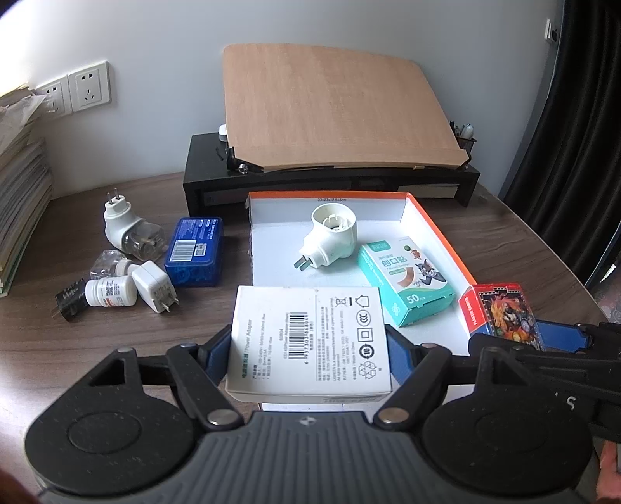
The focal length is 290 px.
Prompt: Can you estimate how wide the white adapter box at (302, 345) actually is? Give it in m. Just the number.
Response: 0.072

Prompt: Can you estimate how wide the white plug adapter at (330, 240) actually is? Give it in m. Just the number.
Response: 0.054

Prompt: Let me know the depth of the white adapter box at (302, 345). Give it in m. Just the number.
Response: 0.128

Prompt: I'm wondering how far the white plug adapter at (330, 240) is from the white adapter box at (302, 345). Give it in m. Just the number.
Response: 0.193

